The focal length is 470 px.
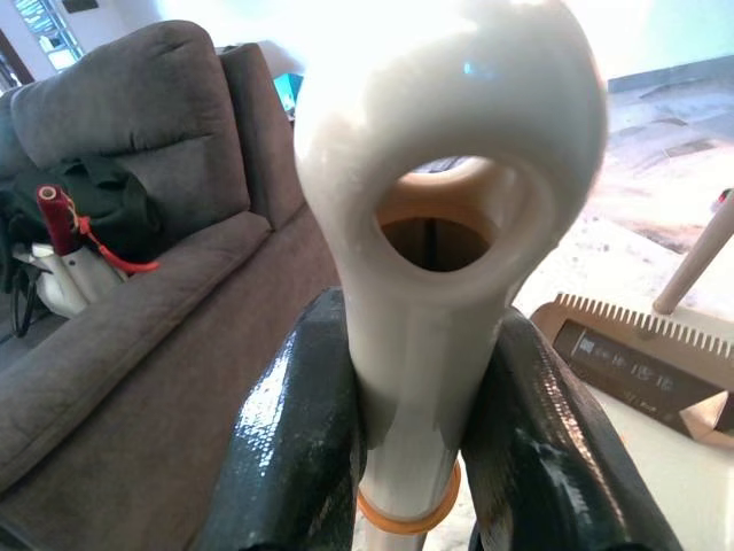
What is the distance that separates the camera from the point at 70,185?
92.3 cm

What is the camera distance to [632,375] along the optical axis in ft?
1.52

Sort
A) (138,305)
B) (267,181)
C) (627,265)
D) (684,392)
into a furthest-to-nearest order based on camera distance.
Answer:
1. (627,265)
2. (267,181)
3. (138,305)
4. (684,392)

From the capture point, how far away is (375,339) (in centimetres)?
6.1

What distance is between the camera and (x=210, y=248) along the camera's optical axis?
0.91 m

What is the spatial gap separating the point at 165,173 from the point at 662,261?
4.027 feet

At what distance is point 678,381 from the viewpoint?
17.48 inches

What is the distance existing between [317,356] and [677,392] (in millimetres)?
496

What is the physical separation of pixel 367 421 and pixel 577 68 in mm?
57

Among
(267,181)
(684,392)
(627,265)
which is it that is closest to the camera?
(684,392)

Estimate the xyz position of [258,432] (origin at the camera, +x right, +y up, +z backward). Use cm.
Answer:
(-1.4, -2.0, -5.8)

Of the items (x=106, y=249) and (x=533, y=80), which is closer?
(x=533, y=80)

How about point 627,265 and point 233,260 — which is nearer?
point 233,260

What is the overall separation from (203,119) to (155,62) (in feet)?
0.42

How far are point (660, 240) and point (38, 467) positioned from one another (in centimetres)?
147.3

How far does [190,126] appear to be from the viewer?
910mm

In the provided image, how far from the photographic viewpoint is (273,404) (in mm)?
61

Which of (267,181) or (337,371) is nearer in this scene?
(337,371)

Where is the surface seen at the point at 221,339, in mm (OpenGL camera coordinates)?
(-285, -128, -900)

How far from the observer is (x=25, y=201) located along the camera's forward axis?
903mm

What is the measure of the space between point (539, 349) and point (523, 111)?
1.38 inches

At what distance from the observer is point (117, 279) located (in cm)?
95.3

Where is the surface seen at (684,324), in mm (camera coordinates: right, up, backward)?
(297, -49, -438)
